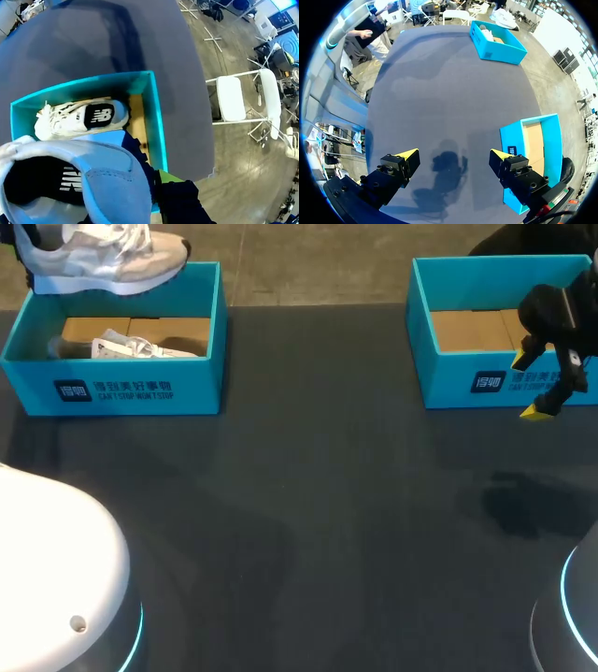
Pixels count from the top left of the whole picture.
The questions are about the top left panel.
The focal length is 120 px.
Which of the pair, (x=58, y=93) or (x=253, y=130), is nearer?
(x=58, y=93)

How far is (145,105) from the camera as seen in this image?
31.9 cm

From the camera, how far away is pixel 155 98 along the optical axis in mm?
223

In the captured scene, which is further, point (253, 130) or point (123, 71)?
point (253, 130)

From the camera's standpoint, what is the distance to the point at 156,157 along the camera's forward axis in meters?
0.263

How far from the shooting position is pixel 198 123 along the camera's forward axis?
1.287ft

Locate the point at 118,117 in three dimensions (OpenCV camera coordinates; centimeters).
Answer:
(-5.9, 1.0, 22.7)

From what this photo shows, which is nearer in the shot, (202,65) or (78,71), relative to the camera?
(78,71)

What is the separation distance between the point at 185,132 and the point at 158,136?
182 mm

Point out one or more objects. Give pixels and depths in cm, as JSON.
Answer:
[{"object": "boxed shoe", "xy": [79, 117], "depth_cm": 21.9}]

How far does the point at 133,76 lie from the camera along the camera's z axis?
0.226m

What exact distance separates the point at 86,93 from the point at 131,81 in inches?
4.60

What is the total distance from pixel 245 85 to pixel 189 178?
1941mm

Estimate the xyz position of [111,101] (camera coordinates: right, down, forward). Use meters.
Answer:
(-0.075, -0.022, 0.237)

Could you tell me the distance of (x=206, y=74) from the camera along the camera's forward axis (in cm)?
135.6

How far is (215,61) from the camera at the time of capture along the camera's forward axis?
55.49 inches

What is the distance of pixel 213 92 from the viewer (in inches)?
51.55

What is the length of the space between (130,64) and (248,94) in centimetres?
201.5
